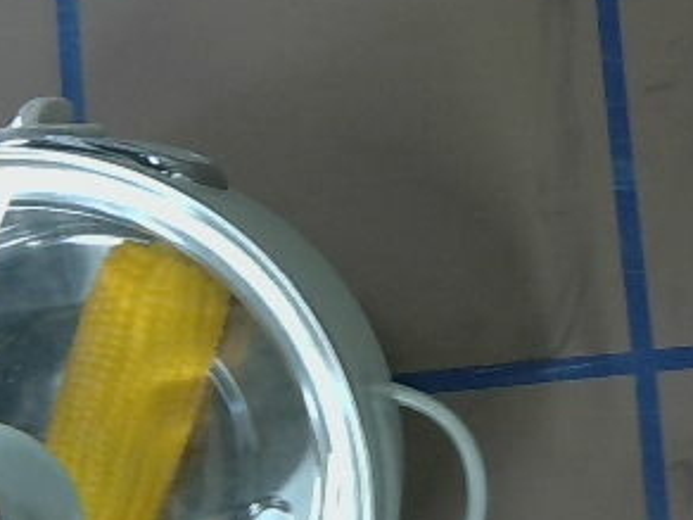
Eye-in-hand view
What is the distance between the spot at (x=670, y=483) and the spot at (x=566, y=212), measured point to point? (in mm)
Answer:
around 126 millimeters
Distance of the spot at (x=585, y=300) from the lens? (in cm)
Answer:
around 47.7 centimeters
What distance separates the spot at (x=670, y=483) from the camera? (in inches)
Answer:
around 18.6 inches
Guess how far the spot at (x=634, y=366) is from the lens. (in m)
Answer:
around 0.474 meters
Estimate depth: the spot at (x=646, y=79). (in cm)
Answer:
around 47.5 centimeters
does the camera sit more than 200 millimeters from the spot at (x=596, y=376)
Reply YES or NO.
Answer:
YES
